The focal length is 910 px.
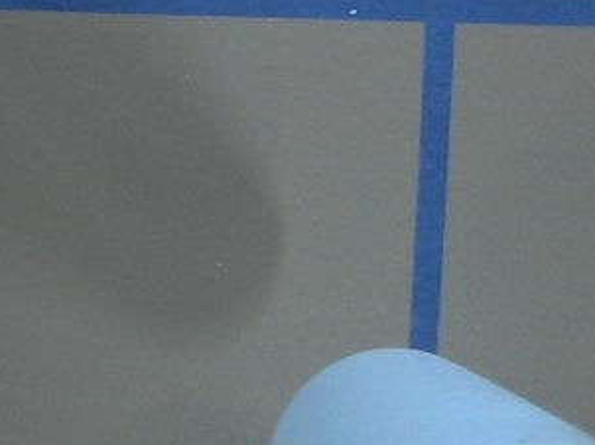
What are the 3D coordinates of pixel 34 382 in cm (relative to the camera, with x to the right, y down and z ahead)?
(-7.9, 4.9, 27.6)

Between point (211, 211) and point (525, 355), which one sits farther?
point (525, 355)

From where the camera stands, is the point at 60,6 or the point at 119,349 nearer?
the point at 60,6

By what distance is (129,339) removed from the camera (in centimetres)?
28.1

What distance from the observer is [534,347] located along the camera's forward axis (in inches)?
12.40

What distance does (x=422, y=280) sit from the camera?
30.1 cm

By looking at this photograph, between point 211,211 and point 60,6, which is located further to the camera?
point 211,211

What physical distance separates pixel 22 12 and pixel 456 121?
0.453 feet

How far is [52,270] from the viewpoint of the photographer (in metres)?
0.271

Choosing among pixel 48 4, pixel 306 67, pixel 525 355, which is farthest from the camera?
pixel 525 355

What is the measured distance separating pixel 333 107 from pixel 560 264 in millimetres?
94

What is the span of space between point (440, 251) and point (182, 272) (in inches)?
3.28

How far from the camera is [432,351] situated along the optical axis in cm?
30.6

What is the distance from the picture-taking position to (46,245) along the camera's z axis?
0.269m

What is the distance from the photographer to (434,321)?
30.4 centimetres

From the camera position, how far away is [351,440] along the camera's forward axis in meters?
0.191

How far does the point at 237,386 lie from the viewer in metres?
0.292

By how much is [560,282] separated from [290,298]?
9.1 centimetres

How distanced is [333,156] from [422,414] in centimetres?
10.9

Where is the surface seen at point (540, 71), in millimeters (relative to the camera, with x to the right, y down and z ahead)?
(78, -49, 298)

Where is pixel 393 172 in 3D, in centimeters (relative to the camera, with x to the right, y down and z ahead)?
(3.0, -1.6, 29.2)

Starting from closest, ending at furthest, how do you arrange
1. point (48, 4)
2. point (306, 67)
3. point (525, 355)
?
point (48, 4) → point (306, 67) → point (525, 355)

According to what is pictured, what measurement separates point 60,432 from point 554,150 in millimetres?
180
